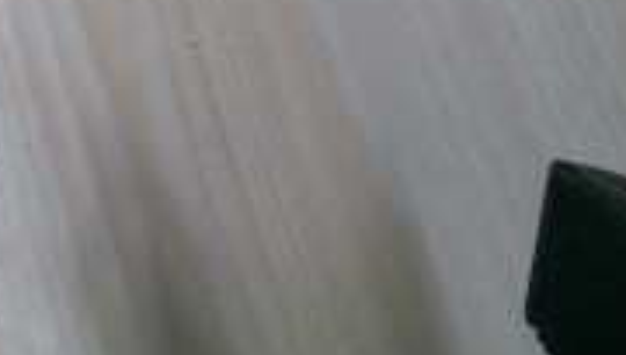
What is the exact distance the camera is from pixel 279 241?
5.25 inches

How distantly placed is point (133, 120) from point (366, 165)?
0.042m

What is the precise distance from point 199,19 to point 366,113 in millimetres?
34

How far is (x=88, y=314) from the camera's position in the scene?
0.129 metres

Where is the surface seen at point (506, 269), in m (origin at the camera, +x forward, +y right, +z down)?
(0.137, 0.032, 0.015)

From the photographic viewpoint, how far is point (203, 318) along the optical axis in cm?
13.1

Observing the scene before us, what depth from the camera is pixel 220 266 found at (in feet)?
0.433

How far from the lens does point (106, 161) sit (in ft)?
0.431

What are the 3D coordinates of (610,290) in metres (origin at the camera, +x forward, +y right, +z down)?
(0.089, 0.031, 0.012)

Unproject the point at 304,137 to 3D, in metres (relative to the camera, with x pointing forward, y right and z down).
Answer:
(0.135, -0.002, -0.007)

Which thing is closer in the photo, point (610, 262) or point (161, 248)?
point (610, 262)

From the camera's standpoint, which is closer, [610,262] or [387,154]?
[610,262]

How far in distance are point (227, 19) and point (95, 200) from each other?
0.040 metres

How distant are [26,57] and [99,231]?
35mm

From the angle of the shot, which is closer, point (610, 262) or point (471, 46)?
point (610, 262)

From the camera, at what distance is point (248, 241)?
133mm

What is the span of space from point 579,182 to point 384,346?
0.171 ft

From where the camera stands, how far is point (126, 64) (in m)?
0.133

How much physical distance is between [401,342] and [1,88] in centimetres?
8.4

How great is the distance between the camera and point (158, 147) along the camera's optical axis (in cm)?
13.3

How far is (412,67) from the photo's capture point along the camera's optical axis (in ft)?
0.454
